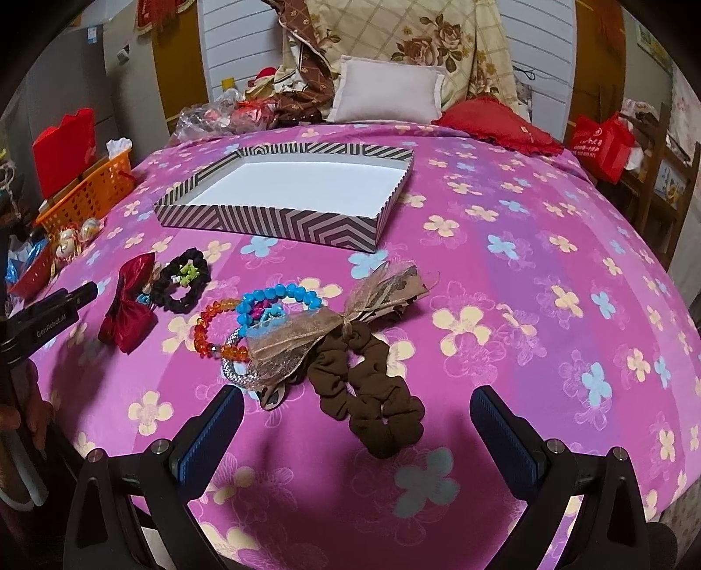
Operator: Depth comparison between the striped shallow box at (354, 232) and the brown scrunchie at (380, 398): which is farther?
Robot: the striped shallow box
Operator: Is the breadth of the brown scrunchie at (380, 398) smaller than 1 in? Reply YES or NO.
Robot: NO
